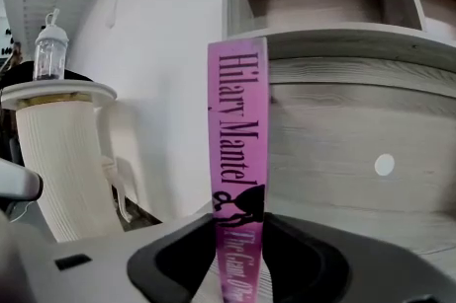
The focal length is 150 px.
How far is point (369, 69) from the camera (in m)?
0.223
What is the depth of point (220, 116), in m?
0.081
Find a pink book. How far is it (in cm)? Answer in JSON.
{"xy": [237, 139], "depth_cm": 8.1}
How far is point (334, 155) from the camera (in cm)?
29.9
